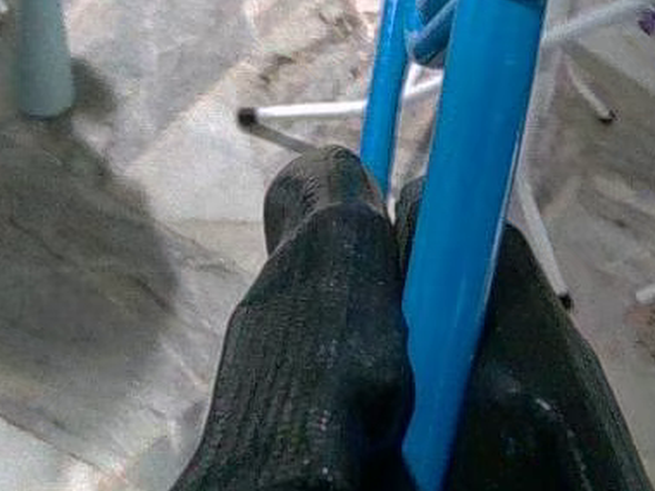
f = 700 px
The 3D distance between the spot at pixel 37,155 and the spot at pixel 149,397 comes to 35.0 centimeters.
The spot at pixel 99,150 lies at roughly 94.4 centimeters from the camera.
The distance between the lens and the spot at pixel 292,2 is 122.8 centimeters.
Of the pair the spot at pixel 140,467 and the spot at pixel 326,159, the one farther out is the spot at pixel 140,467.
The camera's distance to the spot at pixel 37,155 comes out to 91.1 centimeters.
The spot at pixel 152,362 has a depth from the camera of 84.1 centimeters.
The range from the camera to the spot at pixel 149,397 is 82.1 centimeters.
